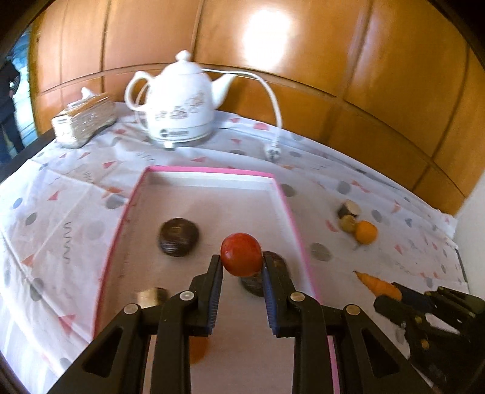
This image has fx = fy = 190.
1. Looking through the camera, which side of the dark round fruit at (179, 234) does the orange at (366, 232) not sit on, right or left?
Left
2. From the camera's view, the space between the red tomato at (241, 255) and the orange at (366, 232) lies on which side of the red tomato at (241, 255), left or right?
Right
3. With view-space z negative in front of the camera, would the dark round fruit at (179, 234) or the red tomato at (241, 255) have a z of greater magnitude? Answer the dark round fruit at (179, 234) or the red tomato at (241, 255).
The dark round fruit
